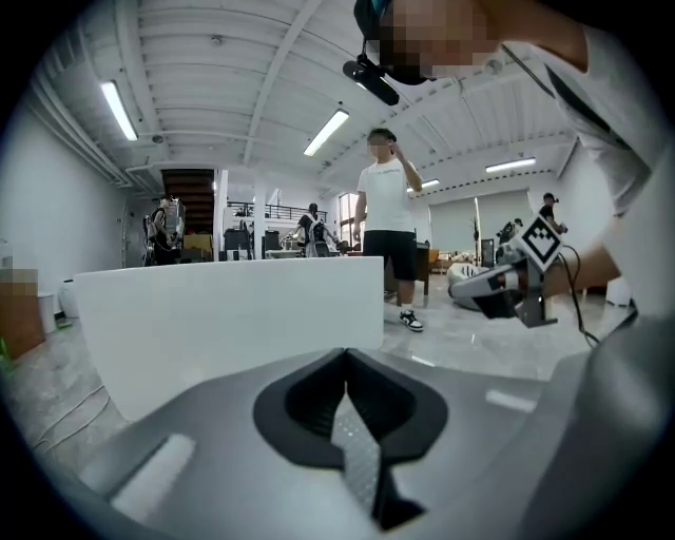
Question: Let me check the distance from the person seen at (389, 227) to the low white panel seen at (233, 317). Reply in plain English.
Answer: ~103.6 centimeters

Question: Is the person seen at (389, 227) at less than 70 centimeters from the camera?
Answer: No.

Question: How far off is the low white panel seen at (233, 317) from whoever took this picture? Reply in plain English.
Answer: Roughly 43.8 centimeters.

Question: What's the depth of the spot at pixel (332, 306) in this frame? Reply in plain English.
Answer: It's roughly 67.3 centimeters from the lens.

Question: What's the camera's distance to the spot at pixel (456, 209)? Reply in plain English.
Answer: Approximately 416.5 centimeters.

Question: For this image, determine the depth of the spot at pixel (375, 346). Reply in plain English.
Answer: Around 86.9 centimeters.

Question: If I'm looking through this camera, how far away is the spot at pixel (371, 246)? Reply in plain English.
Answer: I'd estimate 116.7 centimeters.

